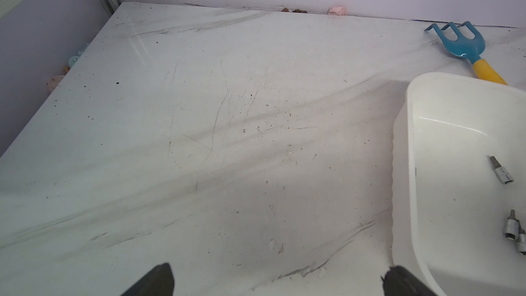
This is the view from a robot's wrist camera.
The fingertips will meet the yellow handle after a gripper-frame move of 12.4 inches to the right, 1.5 inches up and 11.6 inches forward.
